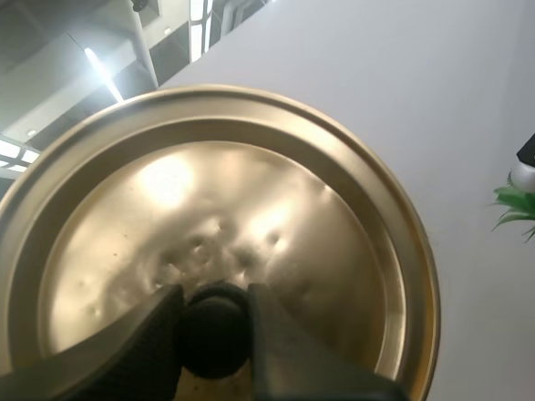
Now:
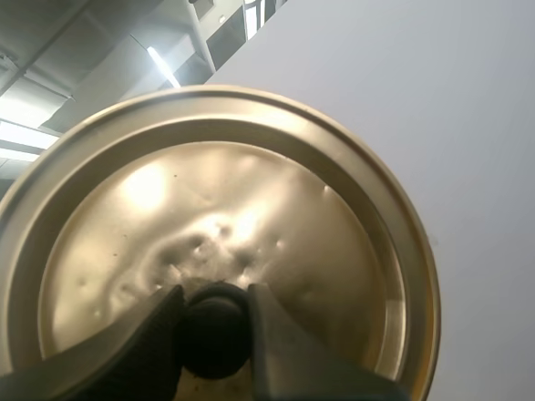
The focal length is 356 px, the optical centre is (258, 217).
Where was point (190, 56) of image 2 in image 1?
[130, 63]
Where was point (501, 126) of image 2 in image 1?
[397, 167]
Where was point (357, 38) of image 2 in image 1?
[282, 80]
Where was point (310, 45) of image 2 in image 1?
[241, 80]
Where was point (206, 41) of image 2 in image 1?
[149, 49]
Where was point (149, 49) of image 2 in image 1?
[87, 50]
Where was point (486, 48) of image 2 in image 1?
[387, 102]
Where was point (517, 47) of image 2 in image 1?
[410, 104]
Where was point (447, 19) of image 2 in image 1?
[357, 74]
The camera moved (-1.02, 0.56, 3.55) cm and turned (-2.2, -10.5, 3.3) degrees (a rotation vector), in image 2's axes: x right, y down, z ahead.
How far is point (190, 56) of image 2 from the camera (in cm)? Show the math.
In image 1: (130, 63)
Lens distortion: small
With the camera's turn undone = (130, 63) rotated by (2.2, 10.5, -3.3) degrees = (190, 60)
Disparity in y = 60 - 56 = 4 px, too small to triangulate
Depth by eye: about 236.8 cm
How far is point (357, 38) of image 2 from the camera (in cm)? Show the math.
In image 1: (282, 80)
Lens distortion: small
With the camera's turn undone = (282, 80) rotated by (2.2, 10.5, -3.3) degrees = (341, 57)
Disparity in y = 57 - 38 = 19 px
Pixels from centre = 57 - 217 = -160 px
Depth = (focal length * move down - pixels from centre * move ahead) / disparity = (356 * 0.56 - (-160) * 3.55) / 19 = (199.36 - (-568)) / 19 = 767.36 / 19 = 40.4 cm
